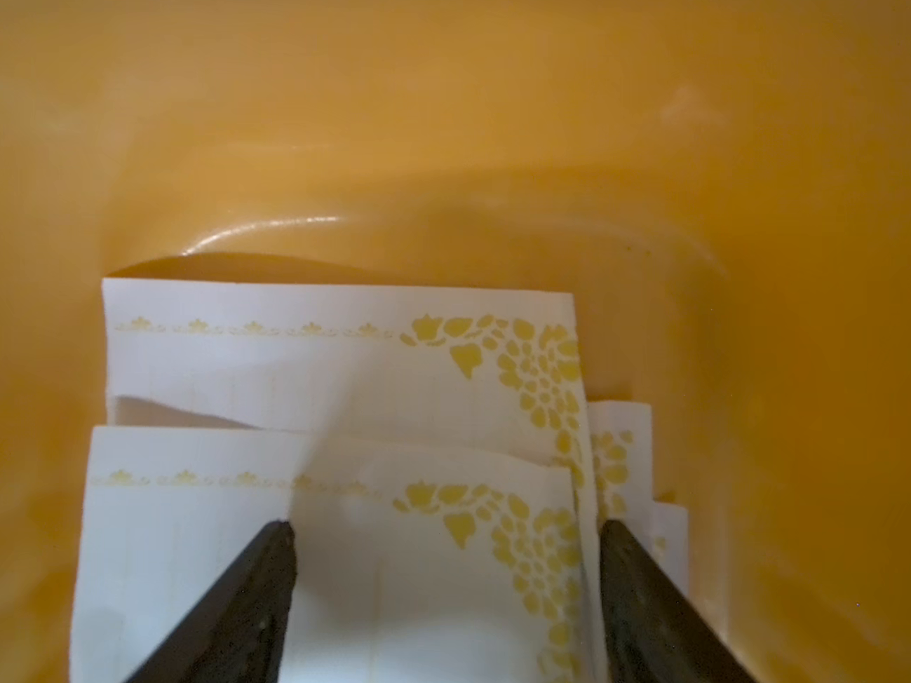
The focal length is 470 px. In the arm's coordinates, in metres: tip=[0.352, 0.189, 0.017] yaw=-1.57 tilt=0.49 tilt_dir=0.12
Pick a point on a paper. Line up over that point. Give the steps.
Paper: pixel (439, 554)
Where the gripper would land: (436, 548)
Error right in the picture ≈ 0.001 m
Error up in the picture ≈ -0.001 m
Picture right, in the arm's axes = (cos(yaw), sin(yaw)) = (cos(-1.57), sin(-1.57)) = (0.001, -1.000)
Picture up, in the arm's axes = (-sin(yaw), cos(yaw)) = (1.000, 0.001)
Move = error right × picture right + error up × picture up = 0.001 × (0.001, -1.000) + (-0.001) × (1.000, 0.001) = (-0.001, -0.001) m
Target = tip + move = (0.352, 0.189) + (-0.001, -0.001) = (0.351, 0.188) m
Distance to move = √((-0.001)² + (-0.001)²) = 0.001 m
Lined up to begin with (within 0.02 m)? 0.001 < 0.02, so yes
